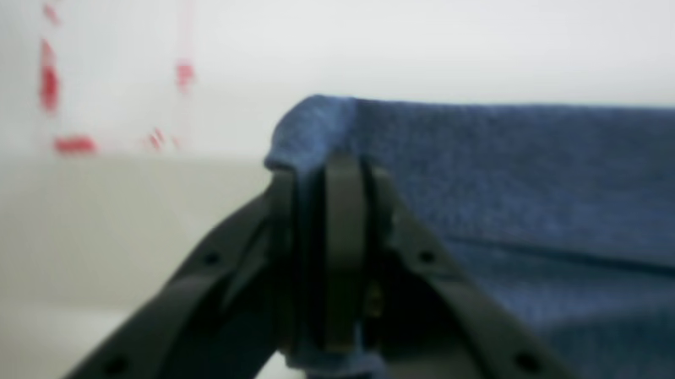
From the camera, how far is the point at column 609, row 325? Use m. That's 0.168 metres.
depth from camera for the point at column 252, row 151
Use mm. Looks like 214 millimetres.
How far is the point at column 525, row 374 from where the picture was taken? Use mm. I'd say 60 millimetres.
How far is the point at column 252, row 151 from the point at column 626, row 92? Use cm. Just about 16.4 centimetres.
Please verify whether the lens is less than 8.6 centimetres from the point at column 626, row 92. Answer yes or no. no
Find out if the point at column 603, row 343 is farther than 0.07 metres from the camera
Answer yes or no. yes
